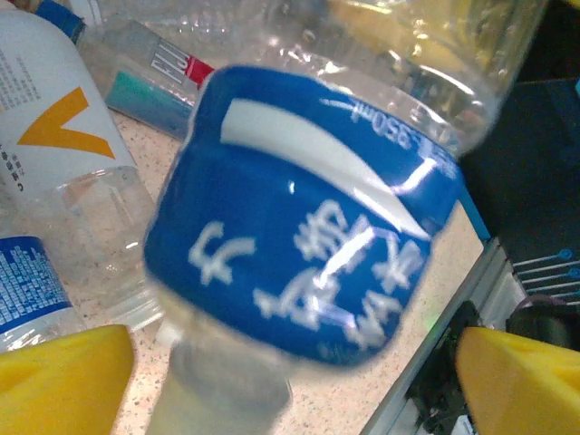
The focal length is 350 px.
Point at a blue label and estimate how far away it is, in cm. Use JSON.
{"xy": [33, 294], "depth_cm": 16.0}
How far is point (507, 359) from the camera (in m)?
0.07
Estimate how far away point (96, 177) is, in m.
0.19
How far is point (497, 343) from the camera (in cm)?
7.8
